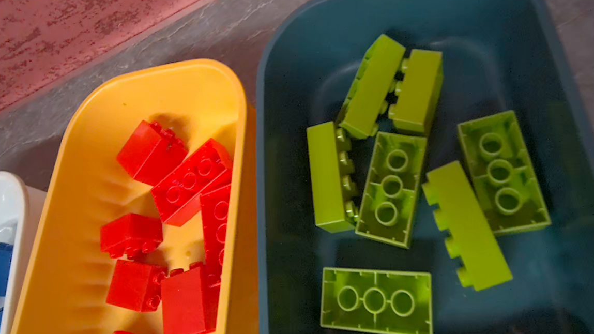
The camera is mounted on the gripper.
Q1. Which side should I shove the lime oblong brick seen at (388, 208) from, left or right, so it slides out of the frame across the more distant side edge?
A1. Right.

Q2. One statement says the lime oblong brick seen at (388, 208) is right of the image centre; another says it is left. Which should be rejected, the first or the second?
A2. The second.

